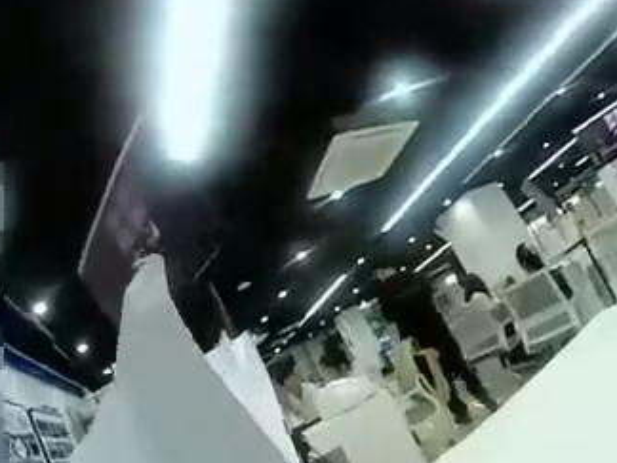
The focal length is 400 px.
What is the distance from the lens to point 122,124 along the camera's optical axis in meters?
2.318

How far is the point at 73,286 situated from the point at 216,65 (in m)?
2.466

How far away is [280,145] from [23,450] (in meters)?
3.179

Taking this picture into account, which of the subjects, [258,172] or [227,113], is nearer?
[227,113]

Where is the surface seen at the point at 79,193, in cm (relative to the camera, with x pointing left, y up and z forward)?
(163.8, 35.1, 255.7)

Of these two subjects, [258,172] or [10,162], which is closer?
[10,162]

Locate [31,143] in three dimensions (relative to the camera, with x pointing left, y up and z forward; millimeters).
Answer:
(1667, 634, 1994)

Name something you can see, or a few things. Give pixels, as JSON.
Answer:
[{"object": "paper", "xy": [162, 446]}]

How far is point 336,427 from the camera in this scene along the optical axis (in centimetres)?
179.2

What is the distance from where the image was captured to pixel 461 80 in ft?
11.441

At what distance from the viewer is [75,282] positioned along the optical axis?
3.324 m

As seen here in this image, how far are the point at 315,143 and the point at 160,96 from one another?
141.9 cm

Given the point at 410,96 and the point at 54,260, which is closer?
the point at 54,260

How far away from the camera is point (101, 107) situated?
212.6cm

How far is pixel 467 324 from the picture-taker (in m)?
3.328

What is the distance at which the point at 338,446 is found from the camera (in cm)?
175.8

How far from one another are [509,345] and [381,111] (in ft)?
7.542

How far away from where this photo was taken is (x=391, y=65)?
118.48 inches
